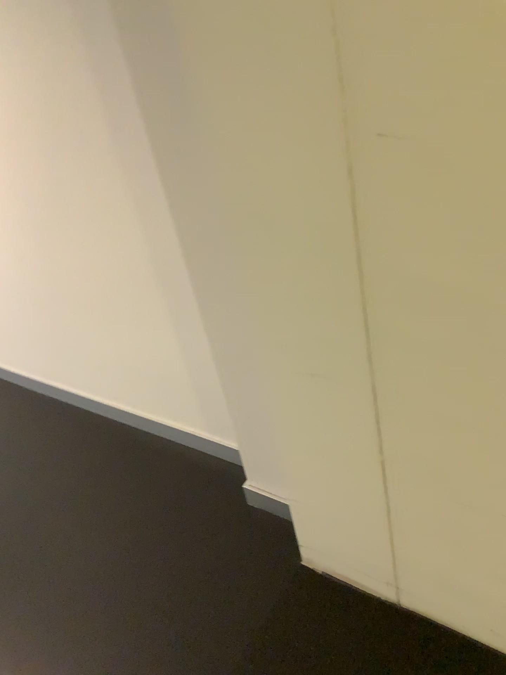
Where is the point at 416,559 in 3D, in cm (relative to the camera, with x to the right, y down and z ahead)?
(37, 51, 128)

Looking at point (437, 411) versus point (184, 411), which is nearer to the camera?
point (437, 411)

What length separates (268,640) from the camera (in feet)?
4.64

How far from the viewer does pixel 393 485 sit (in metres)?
1.19

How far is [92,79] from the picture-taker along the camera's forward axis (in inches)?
54.9

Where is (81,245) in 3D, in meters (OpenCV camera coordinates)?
(-0.56, -0.29, 1.82)

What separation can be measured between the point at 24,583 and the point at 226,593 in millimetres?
660

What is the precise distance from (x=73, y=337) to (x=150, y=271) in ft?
2.18

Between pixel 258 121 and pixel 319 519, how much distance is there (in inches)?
38.4

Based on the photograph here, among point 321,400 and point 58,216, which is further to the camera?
point 58,216

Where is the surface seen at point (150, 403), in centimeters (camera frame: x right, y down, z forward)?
(-39, 25, 211)

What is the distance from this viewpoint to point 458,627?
132cm

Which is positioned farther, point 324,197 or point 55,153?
point 55,153

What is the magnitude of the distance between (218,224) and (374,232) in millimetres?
354

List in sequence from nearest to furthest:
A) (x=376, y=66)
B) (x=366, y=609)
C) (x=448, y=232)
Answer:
(x=376, y=66), (x=448, y=232), (x=366, y=609)

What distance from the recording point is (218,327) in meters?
1.43

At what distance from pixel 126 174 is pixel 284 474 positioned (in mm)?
891

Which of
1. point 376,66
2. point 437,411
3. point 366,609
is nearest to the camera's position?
point 376,66

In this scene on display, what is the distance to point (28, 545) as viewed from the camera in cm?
185

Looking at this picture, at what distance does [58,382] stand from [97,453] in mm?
474

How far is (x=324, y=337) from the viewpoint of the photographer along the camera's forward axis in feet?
3.52

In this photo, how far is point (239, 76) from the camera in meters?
0.87

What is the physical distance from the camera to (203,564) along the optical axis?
1649 mm
